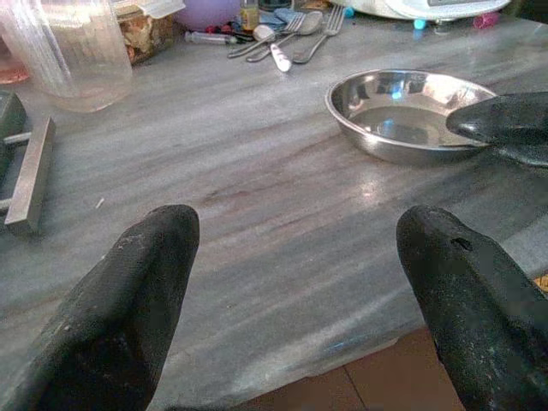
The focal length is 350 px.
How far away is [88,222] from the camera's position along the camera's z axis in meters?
0.21

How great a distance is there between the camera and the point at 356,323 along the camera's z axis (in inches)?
5.95

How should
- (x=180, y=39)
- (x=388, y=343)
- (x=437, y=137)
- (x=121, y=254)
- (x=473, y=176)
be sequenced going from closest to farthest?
(x=121, y=254) < (x=388, y=343) < (x=473, y=176) < (x=437, y=137) < (x=180, y=39)

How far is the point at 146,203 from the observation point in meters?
0.22

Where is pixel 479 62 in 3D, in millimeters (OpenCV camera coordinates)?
(229, -160, 387)

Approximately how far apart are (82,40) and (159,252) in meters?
0.31

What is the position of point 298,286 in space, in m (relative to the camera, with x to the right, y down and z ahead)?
(0.010, 0.039, 0.166)

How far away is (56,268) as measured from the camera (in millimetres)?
180

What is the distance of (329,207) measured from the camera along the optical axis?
8.19 inches

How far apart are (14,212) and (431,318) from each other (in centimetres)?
21.7

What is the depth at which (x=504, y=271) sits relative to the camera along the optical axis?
6.6cm

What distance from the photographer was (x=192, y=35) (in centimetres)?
46.9

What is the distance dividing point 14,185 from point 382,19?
1.739 feet

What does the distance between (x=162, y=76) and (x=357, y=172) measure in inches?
10.39

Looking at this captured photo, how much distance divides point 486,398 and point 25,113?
1.292 feet

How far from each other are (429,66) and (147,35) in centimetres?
32.7

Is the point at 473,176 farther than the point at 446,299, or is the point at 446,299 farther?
the point at 473,176

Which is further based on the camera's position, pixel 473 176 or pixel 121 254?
pixel 473 176

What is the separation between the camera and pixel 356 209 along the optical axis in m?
0.21

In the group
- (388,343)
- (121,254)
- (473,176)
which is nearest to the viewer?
(121,254)

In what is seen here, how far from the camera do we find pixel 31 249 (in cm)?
19.0

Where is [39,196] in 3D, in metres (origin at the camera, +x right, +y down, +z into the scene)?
(-0.150, -0.005, 0.217)

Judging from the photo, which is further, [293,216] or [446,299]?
[293,216]
